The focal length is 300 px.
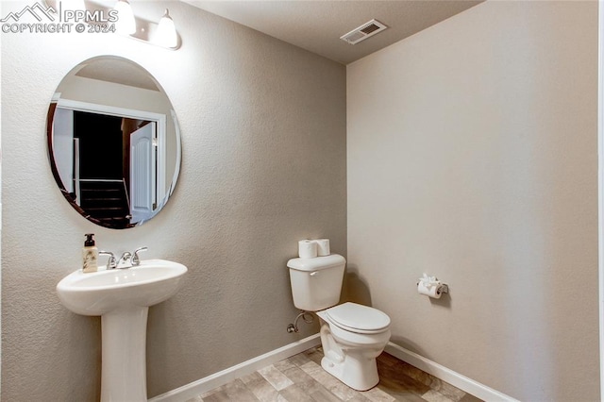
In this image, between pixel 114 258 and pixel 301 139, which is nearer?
pixel 114 258

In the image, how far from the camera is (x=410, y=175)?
216 cm

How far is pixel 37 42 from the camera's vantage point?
4.50 ft

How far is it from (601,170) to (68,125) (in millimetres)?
1953

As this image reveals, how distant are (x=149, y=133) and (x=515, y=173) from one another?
208cm

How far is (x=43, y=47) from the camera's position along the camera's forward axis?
139 cm

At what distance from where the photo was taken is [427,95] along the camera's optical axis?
2055mm

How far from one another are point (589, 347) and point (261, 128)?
7.18ft

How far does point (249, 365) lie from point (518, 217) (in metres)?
1.92

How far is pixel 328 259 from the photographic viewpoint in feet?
7.29

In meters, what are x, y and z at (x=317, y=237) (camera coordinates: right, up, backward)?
(0.13, -0.30, -2.44)

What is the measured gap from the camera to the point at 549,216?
1547 millimetres

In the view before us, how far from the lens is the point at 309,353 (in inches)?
91.3

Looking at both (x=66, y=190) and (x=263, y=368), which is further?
(x=263, y=368)

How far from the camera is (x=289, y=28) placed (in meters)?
2.06

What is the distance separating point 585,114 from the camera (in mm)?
1432

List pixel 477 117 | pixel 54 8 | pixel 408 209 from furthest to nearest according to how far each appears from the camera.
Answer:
pixel 408 209, pixel 477 117, pixel 54 8

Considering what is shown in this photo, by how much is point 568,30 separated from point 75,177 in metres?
2.55

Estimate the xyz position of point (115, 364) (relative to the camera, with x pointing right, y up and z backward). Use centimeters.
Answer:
(-89, -78, -141)

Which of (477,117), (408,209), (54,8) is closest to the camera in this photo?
(54,8)

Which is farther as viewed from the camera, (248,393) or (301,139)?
(301,139)

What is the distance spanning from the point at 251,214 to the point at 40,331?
122 cm

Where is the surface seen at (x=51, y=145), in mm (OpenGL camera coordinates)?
(-1188, 262, -1403)
